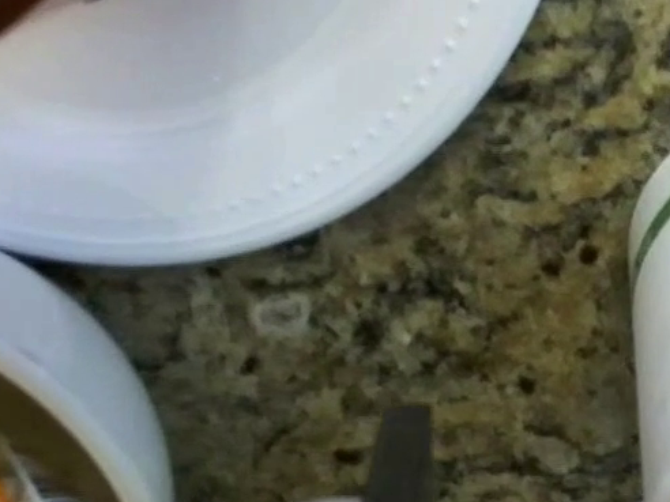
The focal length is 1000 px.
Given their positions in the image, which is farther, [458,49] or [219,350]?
[219,350]

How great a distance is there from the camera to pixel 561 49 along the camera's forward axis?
0.675 feet

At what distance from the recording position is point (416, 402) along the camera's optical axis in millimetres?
246

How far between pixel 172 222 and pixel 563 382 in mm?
99

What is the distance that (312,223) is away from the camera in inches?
8.54

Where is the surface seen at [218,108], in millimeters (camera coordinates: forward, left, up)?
(215, 23, 29)

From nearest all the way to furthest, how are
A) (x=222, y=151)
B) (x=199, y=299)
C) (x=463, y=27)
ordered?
(x=463, y=27) → (x=222, y=151) → (x=199, y=299)

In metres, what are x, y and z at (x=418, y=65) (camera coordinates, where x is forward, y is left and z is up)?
(0.200, -0.017, 0.036)

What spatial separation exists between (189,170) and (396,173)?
43 mm

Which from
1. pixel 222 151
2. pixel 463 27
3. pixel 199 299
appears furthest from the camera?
pixel 199 299

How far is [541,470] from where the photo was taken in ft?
0.823

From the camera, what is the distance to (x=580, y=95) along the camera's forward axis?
0.209 meters

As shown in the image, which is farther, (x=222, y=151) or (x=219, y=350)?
(x=219, y=350)

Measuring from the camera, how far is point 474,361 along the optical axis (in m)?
0.239

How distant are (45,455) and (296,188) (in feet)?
0.236

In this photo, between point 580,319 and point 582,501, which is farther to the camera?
point 582,501

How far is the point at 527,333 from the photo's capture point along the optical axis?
23.4cm

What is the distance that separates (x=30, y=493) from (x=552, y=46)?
133mm

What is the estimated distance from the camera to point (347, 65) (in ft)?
0.673

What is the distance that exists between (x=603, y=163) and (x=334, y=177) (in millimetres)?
58

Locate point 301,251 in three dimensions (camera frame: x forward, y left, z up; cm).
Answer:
(23.2, 0.7, 0.0)

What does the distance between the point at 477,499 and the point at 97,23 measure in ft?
0.476

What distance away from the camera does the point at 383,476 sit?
131 millimetres
